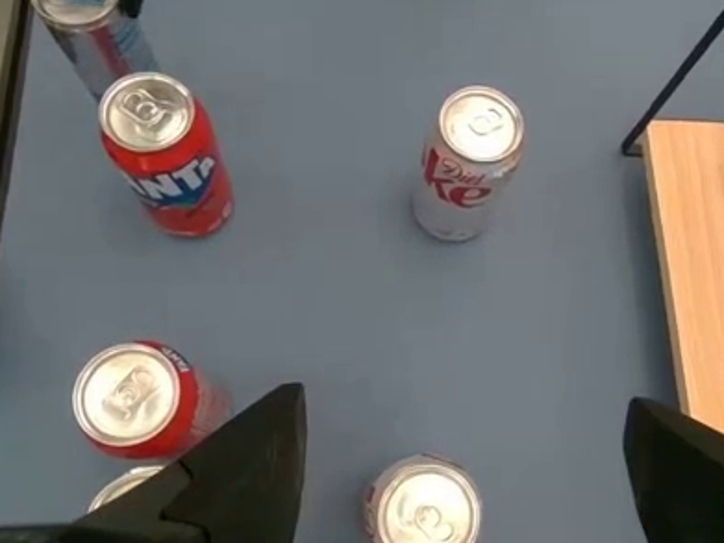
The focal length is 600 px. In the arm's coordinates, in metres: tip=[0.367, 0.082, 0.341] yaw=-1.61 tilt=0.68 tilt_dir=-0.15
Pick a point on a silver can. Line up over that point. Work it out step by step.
Silver can: pixel (423, 512)
Where the gripper would land: (400, 487)
Offset right in the image: about 0.013 m
Offset up in the image: about -0.013 m
Image right, in the arm's axes = (cos(yaw), sin(yaw)) = (cos(-1.61), sin(-1.61)) = (-0.039, -0.999)
Image up, in the arm's axes = (-sin(yaw), cos(yaw)) = (0.999, -0.039)
Move = offset right * image right + offset up * image up = 0.013 * (-0.039, -0.999) + (-0.013) * (0.999, -0.039) = (-0.013, -0.012) m
New position = tip + move = (0.367, 0.082) + (-0.013, -0.012) = (0.354, 0.070) m
Distance to move = sqrt((-0.013)^2 + (-0.012)^2) = 0.018 m
Lined up before the move (within 0.02 m)? 0.018 < 0.02, so yes
